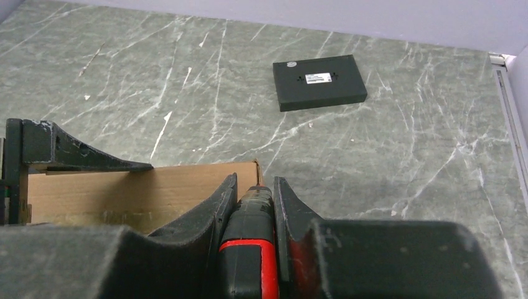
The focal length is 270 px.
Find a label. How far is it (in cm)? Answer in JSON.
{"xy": [314, 78], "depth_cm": 50.1}
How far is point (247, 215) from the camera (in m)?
0.10
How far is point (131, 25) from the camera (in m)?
0.62
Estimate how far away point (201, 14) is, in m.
0.63
